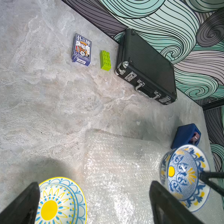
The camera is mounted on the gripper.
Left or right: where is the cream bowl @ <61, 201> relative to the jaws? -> left
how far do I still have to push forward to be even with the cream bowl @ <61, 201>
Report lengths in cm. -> 9.3cm
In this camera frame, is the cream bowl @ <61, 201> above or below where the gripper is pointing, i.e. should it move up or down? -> down
